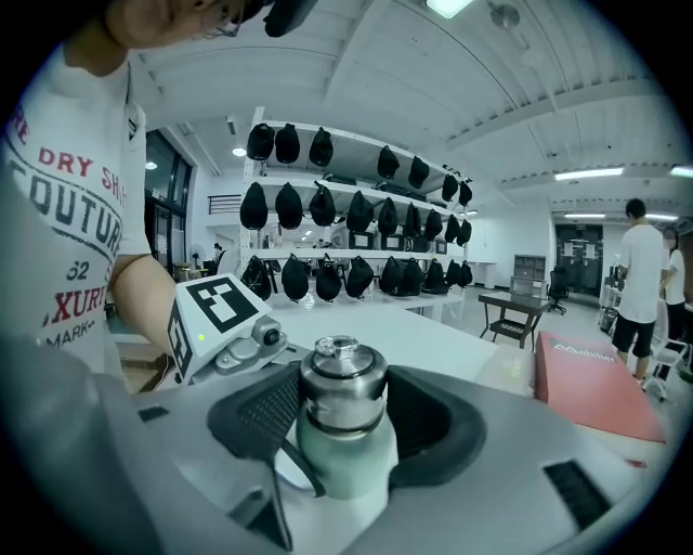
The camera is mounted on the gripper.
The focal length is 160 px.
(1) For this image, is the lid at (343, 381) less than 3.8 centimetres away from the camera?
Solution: Nope.
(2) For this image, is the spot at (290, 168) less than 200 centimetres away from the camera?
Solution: Yep.
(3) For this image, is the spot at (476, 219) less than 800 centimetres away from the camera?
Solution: Yep.
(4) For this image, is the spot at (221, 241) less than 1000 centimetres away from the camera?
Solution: Yep.
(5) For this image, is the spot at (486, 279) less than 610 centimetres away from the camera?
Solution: Yep.
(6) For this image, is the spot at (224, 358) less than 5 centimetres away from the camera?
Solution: Nope.
